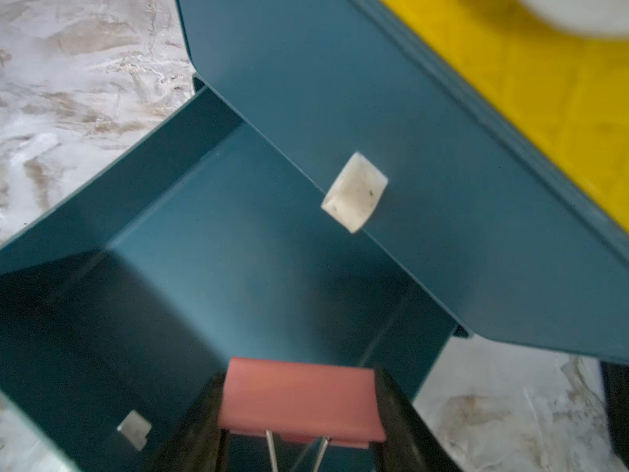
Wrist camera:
Q: Give the depth of the pink binder clip at (x=301, y=396) relative to the camera. (Unit: m) Round it.
A: 0.08
Q: Please tell me the depth of the point at (x=157, y=229) as seen from the camera. (Unit: m) Round it.
A: 0.17
Q: Give me the depth of the point at (x=120, y=161). (Unit: m) Round it.
A: 0.12
Q: So how far away from us is the point at (x=24, y=90) in this picture? (Unit: m) Round it.
A: 0.17
Q: which is nearer, the point at (x=144, y=254) or the point at (x=326, y=207)
A: point at (x=326, y=207)
Q: How long would a straight line from the point at (x=97, y=377) to the pink binder clip at (x=301, y=396) be? (Unit: m) Round it.
A: 0.13
